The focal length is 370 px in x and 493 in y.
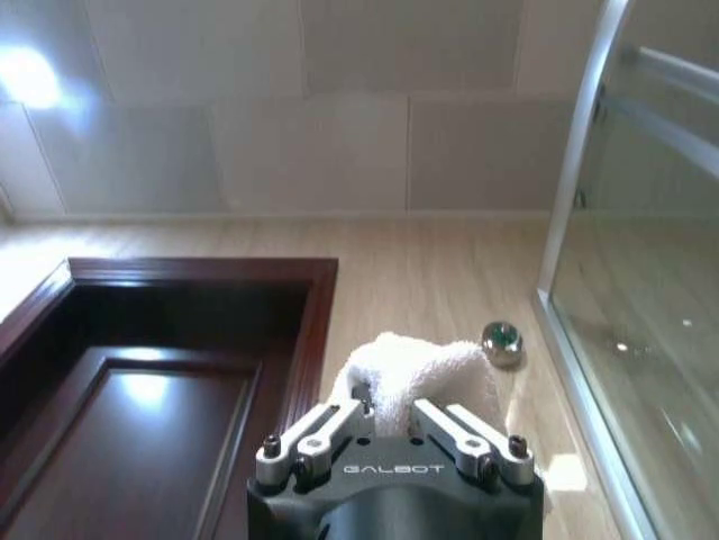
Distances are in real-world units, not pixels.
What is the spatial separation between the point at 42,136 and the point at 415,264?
1.363 m

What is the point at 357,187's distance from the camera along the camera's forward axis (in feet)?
4.199

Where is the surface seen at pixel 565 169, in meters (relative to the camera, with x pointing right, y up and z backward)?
(0.454, 0.180, -0.816)

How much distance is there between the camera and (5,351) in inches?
36.69

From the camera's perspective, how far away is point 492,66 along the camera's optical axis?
1.089 meters

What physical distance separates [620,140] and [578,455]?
454 mm

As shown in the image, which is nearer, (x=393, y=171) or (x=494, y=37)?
(x=494, y=37)

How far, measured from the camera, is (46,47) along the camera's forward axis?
1.166 metres

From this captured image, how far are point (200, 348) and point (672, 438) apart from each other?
1112 mm

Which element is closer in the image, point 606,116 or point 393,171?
point 606,116

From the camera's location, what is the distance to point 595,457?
67.0 centimetres

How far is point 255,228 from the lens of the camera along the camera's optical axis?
1312 millimetres

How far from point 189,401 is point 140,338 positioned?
298 millimetres

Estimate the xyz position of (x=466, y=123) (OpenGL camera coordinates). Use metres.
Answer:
(0.330, 0.366, -1.162)

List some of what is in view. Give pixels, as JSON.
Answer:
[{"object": "towel", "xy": [410, 365]}]

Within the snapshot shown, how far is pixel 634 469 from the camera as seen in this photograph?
0.615 metres

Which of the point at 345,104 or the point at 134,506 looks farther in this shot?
the point at 345,104

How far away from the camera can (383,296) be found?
103.5 cm
